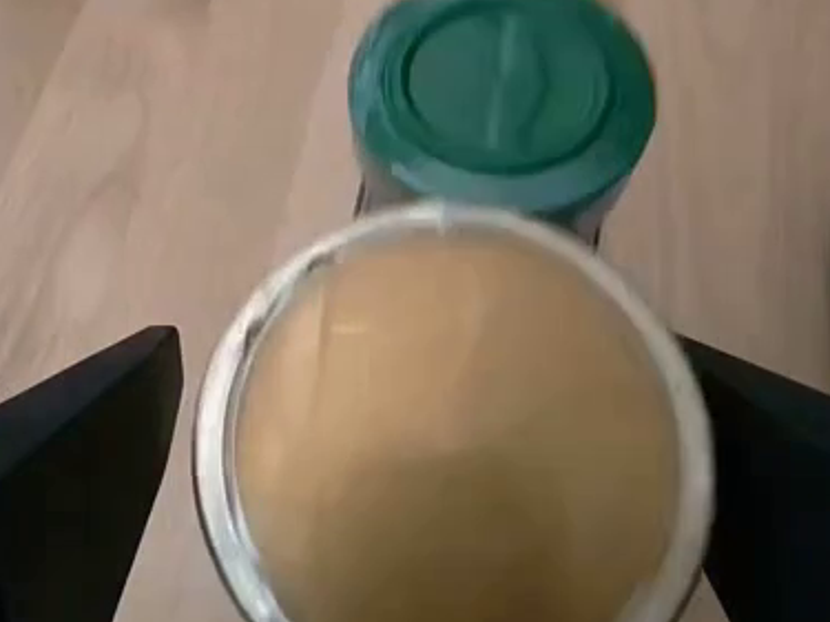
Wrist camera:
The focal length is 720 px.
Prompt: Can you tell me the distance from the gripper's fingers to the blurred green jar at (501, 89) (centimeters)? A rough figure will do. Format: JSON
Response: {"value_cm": 4}

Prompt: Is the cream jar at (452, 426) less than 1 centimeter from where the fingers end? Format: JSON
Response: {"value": false}

